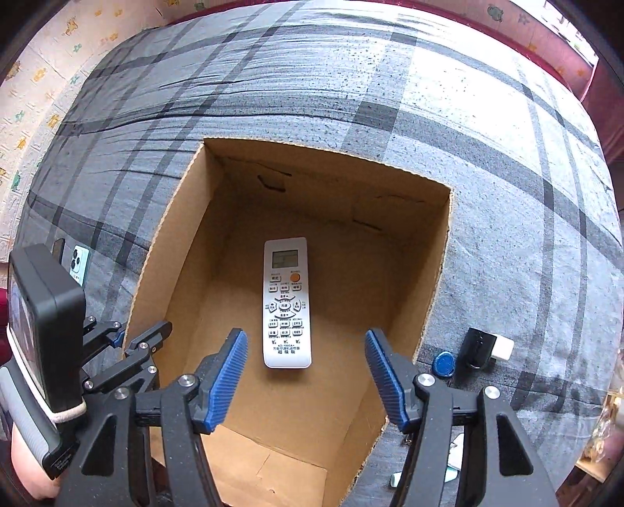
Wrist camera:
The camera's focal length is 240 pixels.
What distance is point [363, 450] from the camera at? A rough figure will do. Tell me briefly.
The camera depth at point [363, 450] is 134 mm.
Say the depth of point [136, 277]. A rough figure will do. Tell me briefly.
The camera's distance to point [136, 277] comes out to 296 mm.
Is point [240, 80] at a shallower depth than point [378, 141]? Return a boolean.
false
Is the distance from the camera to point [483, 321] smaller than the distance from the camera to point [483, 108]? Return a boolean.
true
